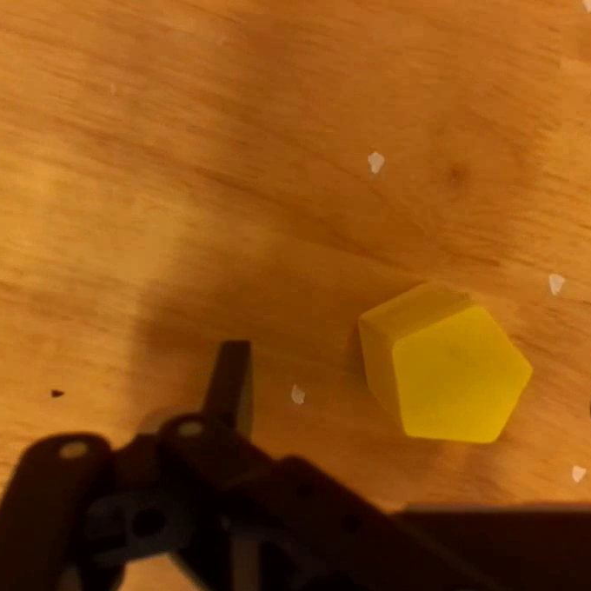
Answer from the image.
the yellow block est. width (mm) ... 53
